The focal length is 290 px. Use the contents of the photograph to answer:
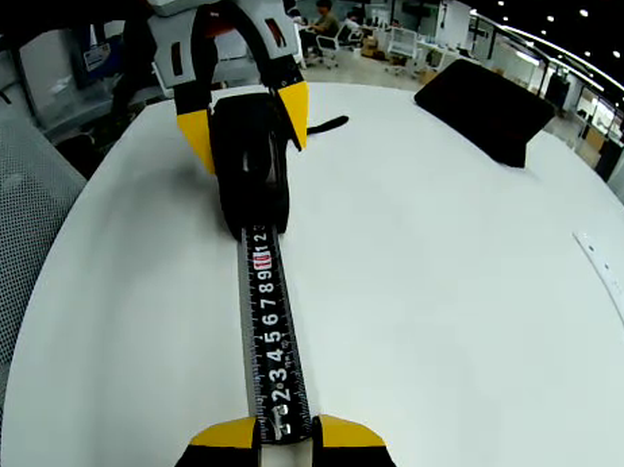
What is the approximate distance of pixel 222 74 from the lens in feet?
3.302

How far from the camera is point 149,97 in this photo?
910mm

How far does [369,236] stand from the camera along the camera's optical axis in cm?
19.8

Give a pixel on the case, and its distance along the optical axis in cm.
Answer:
[250,163], 17.4 cm

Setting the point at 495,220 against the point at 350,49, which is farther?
the point at 350,49

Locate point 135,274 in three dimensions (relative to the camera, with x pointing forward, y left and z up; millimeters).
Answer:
(163, 116, -24)

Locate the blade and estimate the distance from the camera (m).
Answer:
(270,324), 0.138 m

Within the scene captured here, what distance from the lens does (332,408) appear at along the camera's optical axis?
0.389 feet

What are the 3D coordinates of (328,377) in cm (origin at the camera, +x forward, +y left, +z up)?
(13.0, -0.9, -7.1)

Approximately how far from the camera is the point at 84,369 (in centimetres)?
11.4

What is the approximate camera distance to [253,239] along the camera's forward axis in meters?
0.180

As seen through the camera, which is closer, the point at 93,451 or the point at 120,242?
the point at 93,451

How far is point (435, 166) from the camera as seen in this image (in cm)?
27.5

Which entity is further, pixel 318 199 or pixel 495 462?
pixel 318 199

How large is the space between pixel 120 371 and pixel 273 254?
4.52 inches

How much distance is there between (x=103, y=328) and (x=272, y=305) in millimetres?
108

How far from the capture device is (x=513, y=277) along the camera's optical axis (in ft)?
0.605

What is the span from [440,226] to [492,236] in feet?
0.172

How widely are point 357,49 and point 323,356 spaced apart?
4875 millimetres
